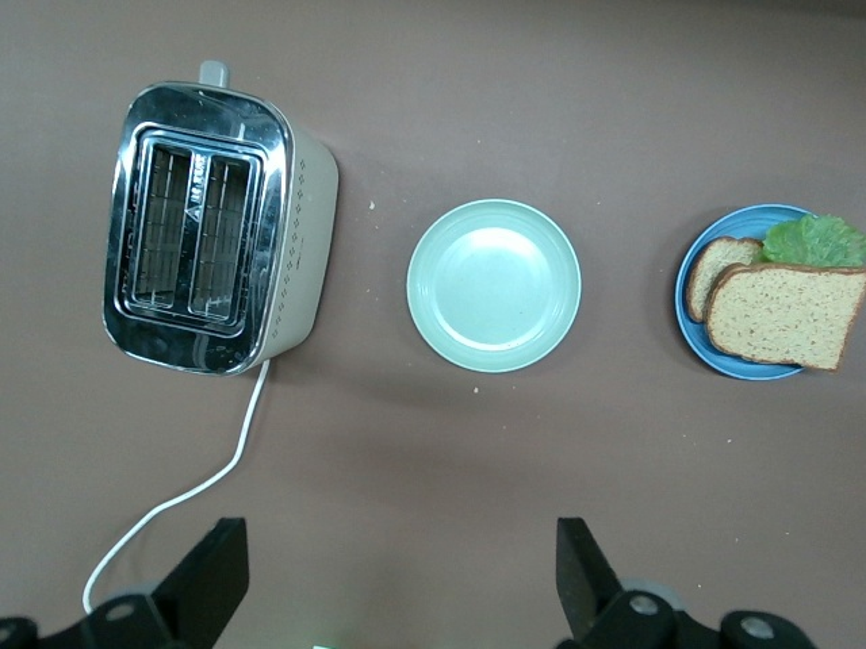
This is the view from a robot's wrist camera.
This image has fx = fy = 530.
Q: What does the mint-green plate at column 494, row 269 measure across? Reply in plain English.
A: I'd put it at 19.9 centimeters.
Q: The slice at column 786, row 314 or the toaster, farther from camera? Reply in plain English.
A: The slice is further.
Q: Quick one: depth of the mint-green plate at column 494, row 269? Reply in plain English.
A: Looks like 61.9 centimeters.
